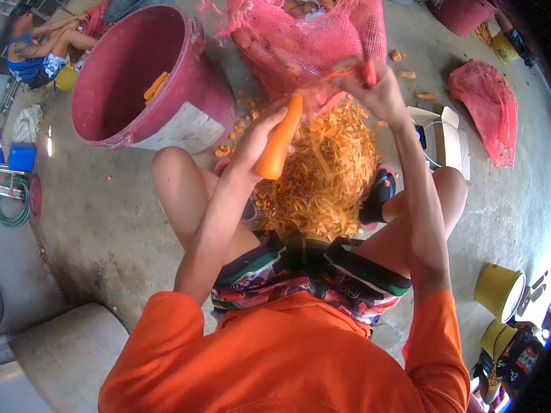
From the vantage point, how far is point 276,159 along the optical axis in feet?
1.04

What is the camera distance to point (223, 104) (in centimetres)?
65.9

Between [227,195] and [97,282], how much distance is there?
4.577 ft

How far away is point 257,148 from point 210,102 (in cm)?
38.0

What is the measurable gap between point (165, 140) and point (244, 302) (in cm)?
47.2

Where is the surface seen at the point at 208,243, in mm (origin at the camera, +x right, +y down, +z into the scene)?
(-108, 61, 332)

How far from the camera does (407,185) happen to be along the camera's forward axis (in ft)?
1.00

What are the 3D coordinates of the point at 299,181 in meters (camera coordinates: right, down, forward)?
(0.089, -0.091, 0.771)

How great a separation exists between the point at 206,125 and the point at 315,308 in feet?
1.94

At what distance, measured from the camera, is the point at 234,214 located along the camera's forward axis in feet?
1.14

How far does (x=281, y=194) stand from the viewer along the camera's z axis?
2.680 ft

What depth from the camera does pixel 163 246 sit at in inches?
35.80

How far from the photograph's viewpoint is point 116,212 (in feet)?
3.05

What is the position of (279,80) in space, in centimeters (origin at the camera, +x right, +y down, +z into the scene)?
(1.6, -29.0, 42.8)

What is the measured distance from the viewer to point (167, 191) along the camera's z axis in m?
0.36

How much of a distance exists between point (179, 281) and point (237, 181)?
20.5cm

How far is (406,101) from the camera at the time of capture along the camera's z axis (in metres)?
0.75

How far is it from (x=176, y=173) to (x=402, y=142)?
400 mm
